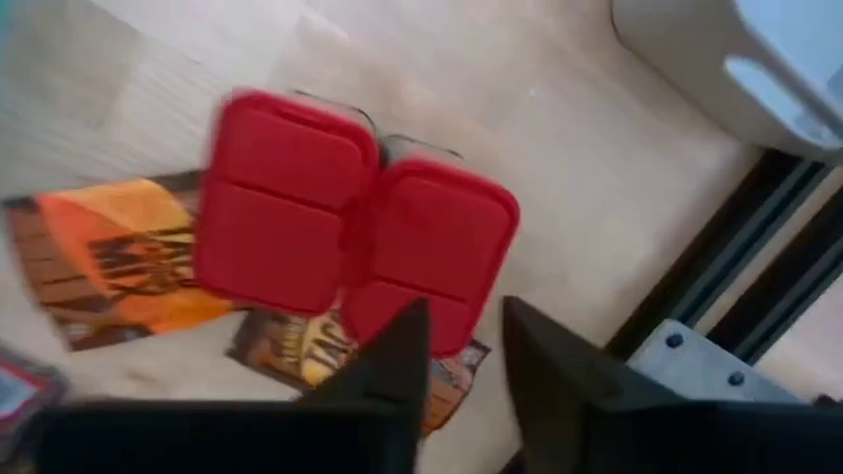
**The pale grey bin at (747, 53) — how much sideways and how much up or down to line up?**
0.098 metres to the right and 0.064 metres up, roughly.

**What's the remaining forward stroke to the pale grey bin?**
0.058 metres from the fingertips.

